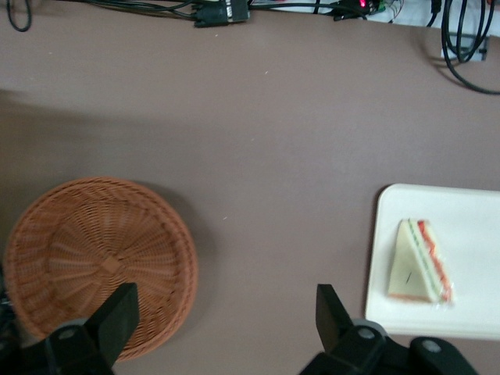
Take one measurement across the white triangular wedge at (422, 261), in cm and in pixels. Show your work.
Actual size ≈ 13.9 cm
Endpoints: (419, 302), (426, 221)
Size in the image = √((426 − 419)² + (302 − 221)²) = 81 px
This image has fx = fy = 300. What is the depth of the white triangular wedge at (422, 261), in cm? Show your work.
Distance from the camera = focal length × actual size ÷ size in the image = 300 × 13.9 ÷ 81 = 51.5 cm
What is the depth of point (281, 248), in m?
0.53
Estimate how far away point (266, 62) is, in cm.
50.6
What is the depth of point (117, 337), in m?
0.12
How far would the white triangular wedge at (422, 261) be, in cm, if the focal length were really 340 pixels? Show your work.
Distance from the camera = focal length × actual size ÷ size in the image = 340 × 13.9 ÷ 81 = 58.3 cm
